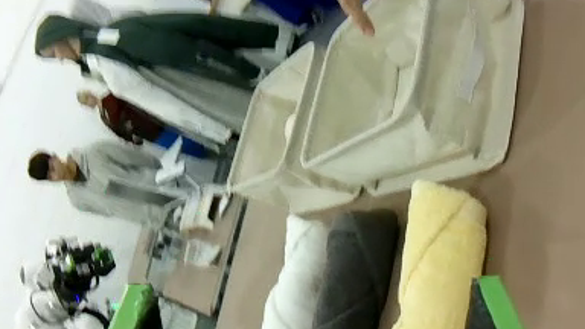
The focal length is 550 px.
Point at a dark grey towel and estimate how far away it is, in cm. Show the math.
Pixel: (361, 244)
Edges: (322, 287), (384, 301)
Apparent size = sqrt((384 - 322)**2 + (301 - 287)**2) = 64 px
True size ~ 7.8 cm
Depth = focal length * true size / apparent size = 550 * 7.8 / 64 = 67.0 cm
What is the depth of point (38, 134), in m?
5.204
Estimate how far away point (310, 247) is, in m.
0.788
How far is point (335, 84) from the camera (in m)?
0.802
